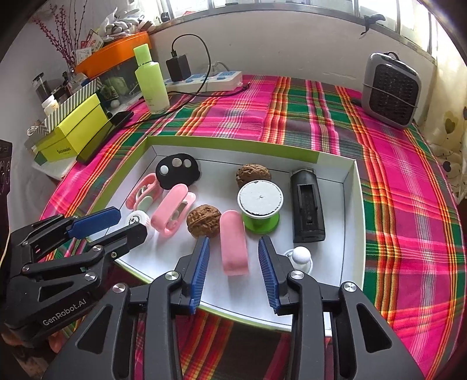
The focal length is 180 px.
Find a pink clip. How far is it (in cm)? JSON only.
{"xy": [234, 249], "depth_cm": 11.8}
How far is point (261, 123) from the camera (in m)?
0.238
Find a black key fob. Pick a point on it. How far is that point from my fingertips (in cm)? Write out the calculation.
Where the fingertips would meet: pixel (233, 245), depth ≈ 12.9 cm
Black key fob: pixel (177, 170), depth ≈ 17.7 cm
Ahead = object depth - fingertip depth = 17.7 - 12.9 = 4.8 cm
Right of the fingertips ≈ -5.7 cm
Down from the fingertips ≈ -6.3 cm
Straight-line distance = sqrt(ahead^2 + right^2 + down^2) = sqrt(4.8^2 + (-5.7)^2 + (-6.3)^2) = 9.8 cm
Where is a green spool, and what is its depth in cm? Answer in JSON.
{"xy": [260, 206], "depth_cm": 12.6}
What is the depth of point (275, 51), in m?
0.373
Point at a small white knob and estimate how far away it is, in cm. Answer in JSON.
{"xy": [301, 255], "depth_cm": 10.2}
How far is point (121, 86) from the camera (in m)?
0.401
